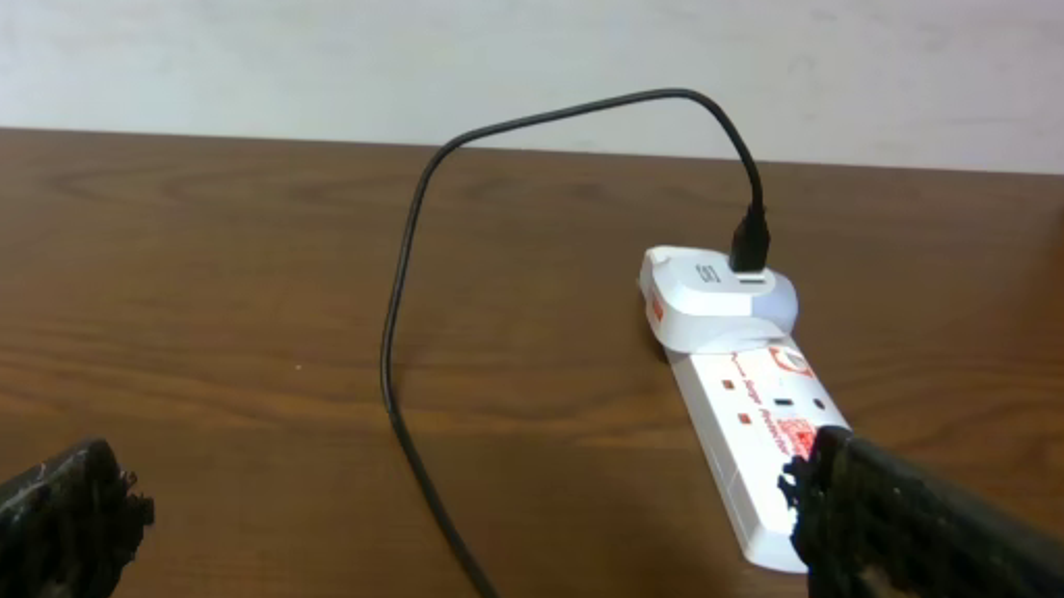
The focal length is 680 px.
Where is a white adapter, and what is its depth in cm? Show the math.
Position in the image: (720, 314)
Edges: (695, 424), (814, 375)
Size in pixels = sqrt((814 - 695)**2 + (424 - 375)**2) = 129 px
True size ~ 6.2 cm
Depth = focal length * true size / size in pixels = 680 * 6.2 / 129 = 32.7 cm
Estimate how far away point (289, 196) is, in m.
0.523
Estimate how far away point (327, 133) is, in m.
0.605
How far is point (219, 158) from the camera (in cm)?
58.1
